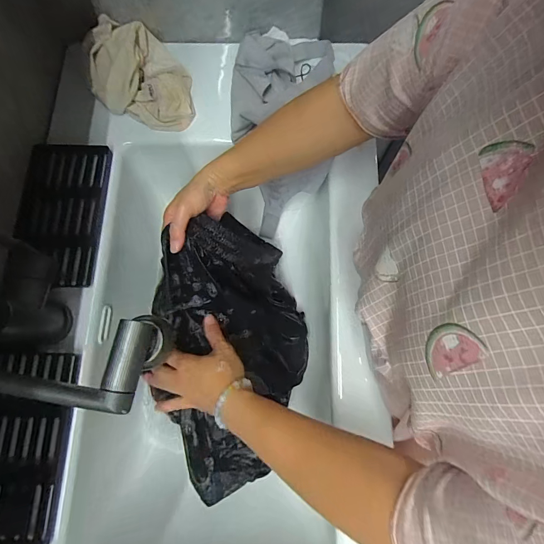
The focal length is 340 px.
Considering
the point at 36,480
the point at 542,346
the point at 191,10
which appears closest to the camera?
the point at 542,346

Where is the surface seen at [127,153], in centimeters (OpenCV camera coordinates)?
(-21.5, -17.7, 50.4)

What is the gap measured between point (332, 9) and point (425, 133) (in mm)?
464

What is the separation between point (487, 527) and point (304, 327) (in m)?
0.325

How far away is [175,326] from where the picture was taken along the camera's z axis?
0.464 m

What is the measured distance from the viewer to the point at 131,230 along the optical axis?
0.563 m

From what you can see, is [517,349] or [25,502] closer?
[517,349]

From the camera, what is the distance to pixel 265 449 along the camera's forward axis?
1.125 ft

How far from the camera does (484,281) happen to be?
180 millimetres

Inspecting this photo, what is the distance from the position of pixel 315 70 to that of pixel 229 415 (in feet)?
1.559

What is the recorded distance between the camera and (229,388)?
0.376 metres

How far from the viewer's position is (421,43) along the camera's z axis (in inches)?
9.95

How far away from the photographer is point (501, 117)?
0.176 m

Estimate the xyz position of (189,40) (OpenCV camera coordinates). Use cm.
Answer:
(-13.4, -37.5, 53.2)

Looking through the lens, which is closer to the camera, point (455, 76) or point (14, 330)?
point (455, 76)

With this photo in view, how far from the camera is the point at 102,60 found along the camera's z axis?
48.5cm

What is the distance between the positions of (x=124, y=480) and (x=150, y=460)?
0.131ft

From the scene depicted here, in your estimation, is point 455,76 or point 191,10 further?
point 191,10

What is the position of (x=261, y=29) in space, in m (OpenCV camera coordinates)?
(-0.015, -0.376, 0.505)

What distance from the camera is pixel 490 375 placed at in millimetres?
180

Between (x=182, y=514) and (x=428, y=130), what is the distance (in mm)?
538

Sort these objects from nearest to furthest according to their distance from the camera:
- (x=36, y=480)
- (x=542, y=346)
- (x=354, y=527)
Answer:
(x=542, y=346) < (x=354, y=527) < (x=36, y=480)

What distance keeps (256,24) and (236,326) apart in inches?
17.86
